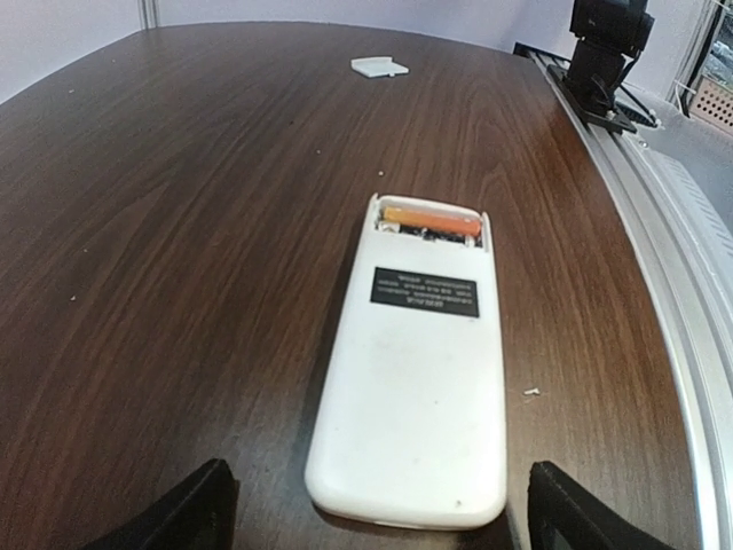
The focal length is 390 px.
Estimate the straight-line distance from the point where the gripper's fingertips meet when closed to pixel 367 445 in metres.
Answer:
0.012

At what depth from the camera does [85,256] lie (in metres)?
0.150

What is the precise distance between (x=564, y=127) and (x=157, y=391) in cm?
35.8

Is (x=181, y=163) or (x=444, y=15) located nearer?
(x=181, y=163)

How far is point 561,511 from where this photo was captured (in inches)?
2.85

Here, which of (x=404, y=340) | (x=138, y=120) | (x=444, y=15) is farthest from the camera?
(x=444, y=15)

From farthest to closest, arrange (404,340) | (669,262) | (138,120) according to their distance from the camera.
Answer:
(138,120)
(669,262)
(404,340)

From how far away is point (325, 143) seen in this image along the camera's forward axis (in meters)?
0.229

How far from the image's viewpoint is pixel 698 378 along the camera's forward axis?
135mm

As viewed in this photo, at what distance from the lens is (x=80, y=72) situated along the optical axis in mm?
361

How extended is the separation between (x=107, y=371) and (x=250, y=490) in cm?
7.0

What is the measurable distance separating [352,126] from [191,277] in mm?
158

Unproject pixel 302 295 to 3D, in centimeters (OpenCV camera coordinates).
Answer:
(-2.8, 0.3, 14.8)

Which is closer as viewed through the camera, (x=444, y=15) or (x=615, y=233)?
(x=615, y=233)

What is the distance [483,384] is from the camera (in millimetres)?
109

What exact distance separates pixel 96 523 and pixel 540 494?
129 millimetres

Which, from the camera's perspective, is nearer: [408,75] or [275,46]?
[408,75]

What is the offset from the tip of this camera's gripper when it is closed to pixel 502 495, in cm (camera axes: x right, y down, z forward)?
(3.2, 0.2, -0.5)

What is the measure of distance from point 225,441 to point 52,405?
72 mm

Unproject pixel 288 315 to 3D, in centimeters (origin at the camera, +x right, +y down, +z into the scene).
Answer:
(-3.3, 1.1, 14.1)

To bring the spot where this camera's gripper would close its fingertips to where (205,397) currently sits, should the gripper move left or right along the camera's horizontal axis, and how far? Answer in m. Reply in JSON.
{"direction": "left", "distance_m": 0.057}

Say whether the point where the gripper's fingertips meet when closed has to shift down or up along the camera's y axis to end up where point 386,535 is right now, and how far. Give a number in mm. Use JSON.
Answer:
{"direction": "down", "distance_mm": 17}

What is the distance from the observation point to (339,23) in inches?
21.69

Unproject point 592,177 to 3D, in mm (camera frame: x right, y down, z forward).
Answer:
(158, -80, 245)

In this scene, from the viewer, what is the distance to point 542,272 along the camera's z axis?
0.559 feet

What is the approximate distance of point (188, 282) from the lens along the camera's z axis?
0.146 m

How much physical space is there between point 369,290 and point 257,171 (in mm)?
118
